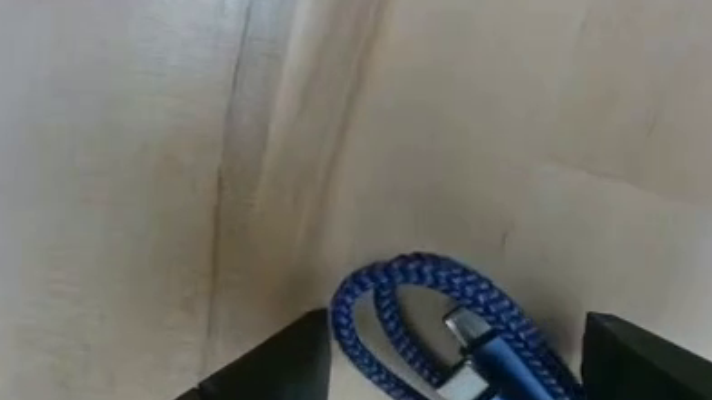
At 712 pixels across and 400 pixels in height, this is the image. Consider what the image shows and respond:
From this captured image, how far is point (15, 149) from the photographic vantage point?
9.5cm

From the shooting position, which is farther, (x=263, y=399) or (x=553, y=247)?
(x=553, y=247)

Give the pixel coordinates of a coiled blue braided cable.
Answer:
(383, 306)

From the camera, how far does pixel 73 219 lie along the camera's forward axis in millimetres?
98

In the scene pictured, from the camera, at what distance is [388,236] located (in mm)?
97

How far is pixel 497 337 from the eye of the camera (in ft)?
0.31

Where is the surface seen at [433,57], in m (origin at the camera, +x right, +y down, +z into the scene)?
(0.012, -0.021, 0.089)

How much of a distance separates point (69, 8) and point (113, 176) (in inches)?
0.97

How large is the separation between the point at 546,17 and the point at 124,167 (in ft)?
0.22

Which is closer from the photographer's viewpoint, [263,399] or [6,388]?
[263,399]

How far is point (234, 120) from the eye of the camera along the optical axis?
0.305 feet

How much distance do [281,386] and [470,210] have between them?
1.61 inches

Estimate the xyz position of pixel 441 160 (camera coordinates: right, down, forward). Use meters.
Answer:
(0.014, -0.006, 0.093)

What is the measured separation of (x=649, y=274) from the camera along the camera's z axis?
9.7 centimetres

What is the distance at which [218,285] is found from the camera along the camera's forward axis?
0.10 metres

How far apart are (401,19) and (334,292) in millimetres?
45

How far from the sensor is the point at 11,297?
10.2cm
